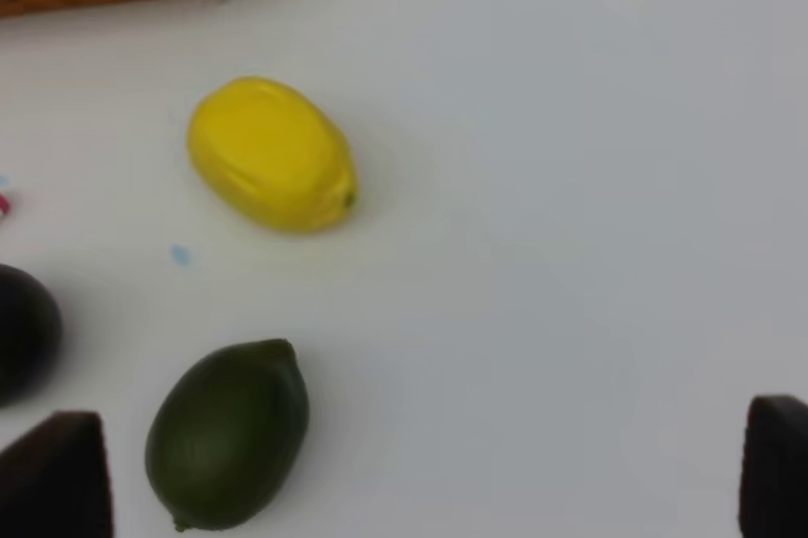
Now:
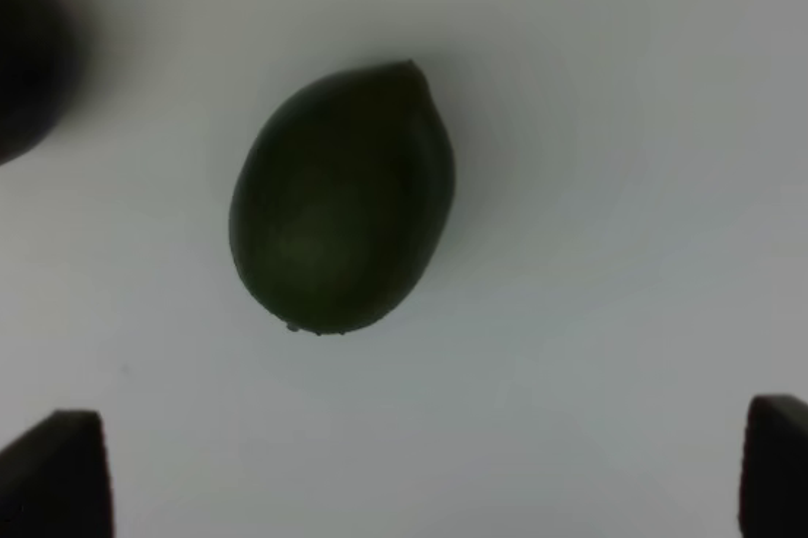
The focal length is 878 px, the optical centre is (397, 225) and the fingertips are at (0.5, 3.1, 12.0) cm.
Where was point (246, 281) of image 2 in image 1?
[150, 485]
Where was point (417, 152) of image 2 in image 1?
[281, 379]
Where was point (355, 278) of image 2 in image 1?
[232, 471]
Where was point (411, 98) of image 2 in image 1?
[280, 352]
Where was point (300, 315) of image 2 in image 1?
[188, 507]
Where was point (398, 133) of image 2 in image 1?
[269, 365]
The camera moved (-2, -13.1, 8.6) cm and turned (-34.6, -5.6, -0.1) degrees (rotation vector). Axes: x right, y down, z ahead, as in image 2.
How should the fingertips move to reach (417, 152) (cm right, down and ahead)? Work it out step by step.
Match in image 1: (281, 379)
Lens distortion: small
With the camera's turn undone = (281, 379) rotated by (34.6, 5.6, 0.1) degrees = (364, -178)
Disparity in y = -178 - 152 = -330 px
Pixels from centre = -178 - 225 = -403 px
Depth = (focal length * move down - pixels from centre * move ahead) / disparity = (878 * (-13.1) - (-403) * 8.6) / (-330) = (-11501.8 - (-3465.8)) / (-330) = -8036 / (-330) = 24.4 cm
Right of the camera = (x - centre x) * depth / focal length = (417 - 397) * 24.4 / 878 = 0.6 cm
Down from the camera = (y - centre y) * depth / focal length = (152 - 225) * 24.4 / 878 = -2.0 cm
Offset = (right, down, depth) - fingertips = (0.6, -2.0, 24.4) - (0.5, 3.1, 12.0) = (0.1, -5.1, 12.4) cm
Would closing now pinch that exact spot? no
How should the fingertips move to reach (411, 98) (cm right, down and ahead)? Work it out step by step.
Match in image 1: (280, 352)
Lens distortion: small
With the camera's turn undone = (280, 352) rotated by (34.6, 5.6, 0.1) degrees = (362, -210)
Disparity in y = -210 - 98 = -308 px
Pixels from centre = -210 - 225 = -435 px
Depth = (focal length * move down - pixels from centre * move ahead) / disparity = (878 * (-13.1) - (-435) * 8.6) / (-308) = (-11501.8 - (-3741)) / (-308) = -7760.8 / (-308) = 25.2 cm
Right of the camera = (x - centre x) * depth / focal length = (411 - 397) * 25.2 / 878 = 0.4 cm
Down from the camera = (y - centre y) * depth / focal length = (98 - 225) * 25.2 / 878 = -3.6 cm
Offset = (right, down, depth) - fingertips = (0.4, -3.6, 25.2) - (0.5, 3.1, 12.0) = (-0.1, -6.7, 13.2) cm
Would closing now pinch that exact spot? no
